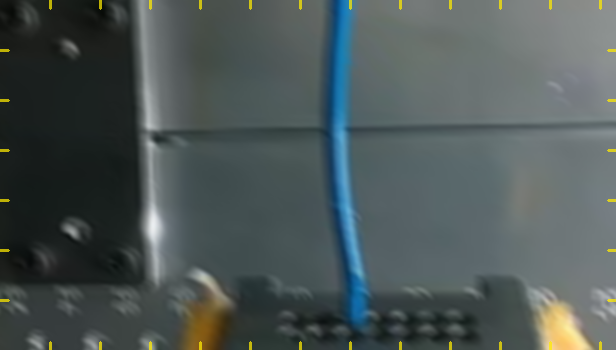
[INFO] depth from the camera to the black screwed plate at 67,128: 307 mm.
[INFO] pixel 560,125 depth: 281 mm.
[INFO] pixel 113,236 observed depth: 307 mm.
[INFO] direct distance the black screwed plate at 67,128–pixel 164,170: 35 mm.
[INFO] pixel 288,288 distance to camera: 302 mm.
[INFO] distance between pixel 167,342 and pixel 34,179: 71 mm.
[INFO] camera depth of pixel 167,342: 312 mm.
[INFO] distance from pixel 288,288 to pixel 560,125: 103 mm.
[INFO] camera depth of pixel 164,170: 306 mm.
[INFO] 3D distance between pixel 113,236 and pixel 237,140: 52 mm.
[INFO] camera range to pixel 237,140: 302 mm.
